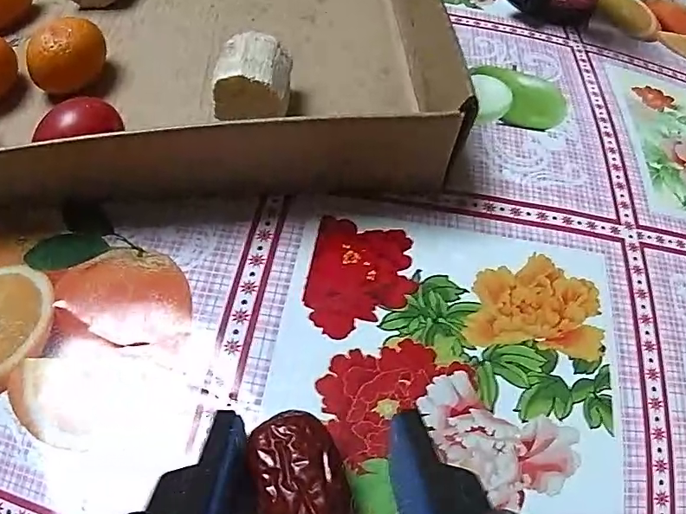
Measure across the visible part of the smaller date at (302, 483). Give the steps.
True size ≈ 2.0 cm
Endpoints: (255, 494), (347, 473)
Size in pixels = √((347 − 255)² + (494 − 473)²) = 94 px
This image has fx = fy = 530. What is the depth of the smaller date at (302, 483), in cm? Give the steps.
Distance = focal length × true size ÷ size in pixels = 530 × 2.0 ÷ 94 = 11.3 cm
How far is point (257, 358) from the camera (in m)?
0.139
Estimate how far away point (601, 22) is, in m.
0.239
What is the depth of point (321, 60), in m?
0.200
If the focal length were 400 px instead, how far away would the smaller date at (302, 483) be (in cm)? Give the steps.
Distance = focal length × true size ÷ size in pixels = 400 × 2.0 ÷ 94 = 8.5 cm
